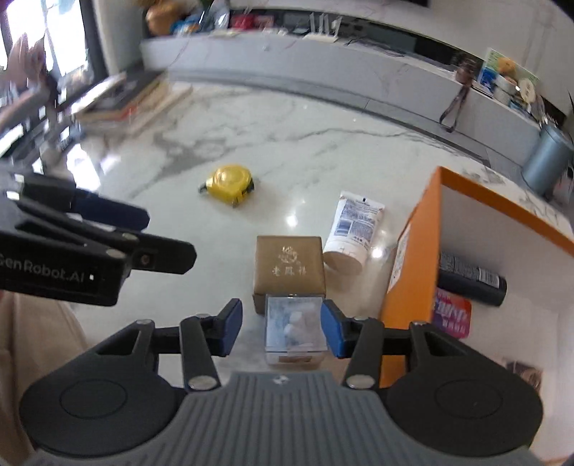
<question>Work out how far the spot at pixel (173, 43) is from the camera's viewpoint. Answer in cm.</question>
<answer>162.8</answer>
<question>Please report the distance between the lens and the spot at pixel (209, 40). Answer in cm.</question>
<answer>151.8</answer>
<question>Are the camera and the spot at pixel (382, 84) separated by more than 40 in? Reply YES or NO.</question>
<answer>YES</answer>
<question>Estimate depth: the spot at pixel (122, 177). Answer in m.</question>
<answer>0.355</answer>
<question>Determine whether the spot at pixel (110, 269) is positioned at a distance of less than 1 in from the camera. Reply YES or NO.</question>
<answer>NO</answer>
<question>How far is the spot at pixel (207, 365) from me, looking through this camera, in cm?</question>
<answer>6.5</answer>
